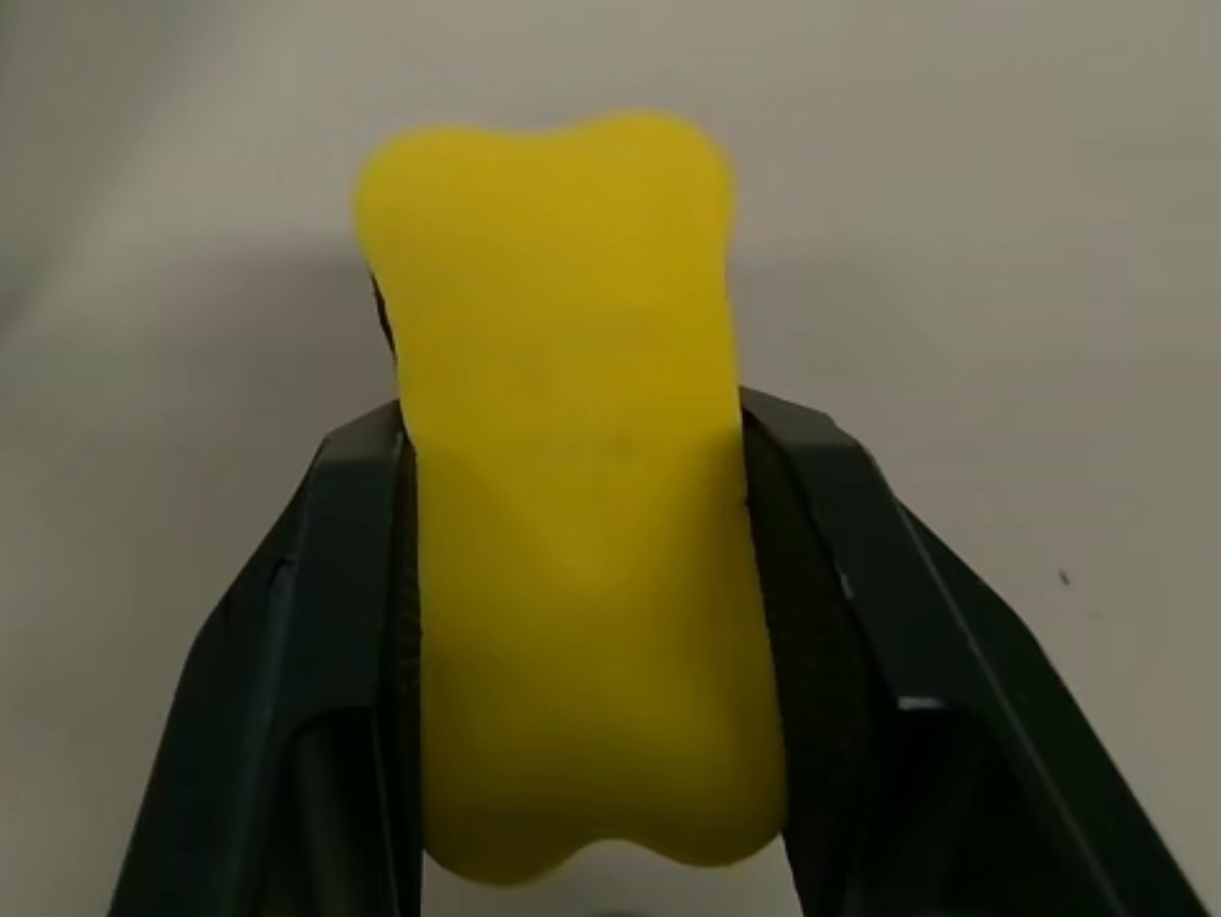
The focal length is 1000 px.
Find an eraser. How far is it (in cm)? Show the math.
Pixel: (568, 497)
Edges: (536, 132), (602, 836)
Apparent size = √((602 − 536)² + (836 − 132)²) = 707 px
Actual size ≈ 6.1 cm
Depth = focal length × actual size ÷ apparent size = 1000 × 6.1 ÷ 707 = 8.6 cm
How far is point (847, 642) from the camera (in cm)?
6.4
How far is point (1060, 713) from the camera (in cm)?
6.1
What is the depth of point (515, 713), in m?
0.078
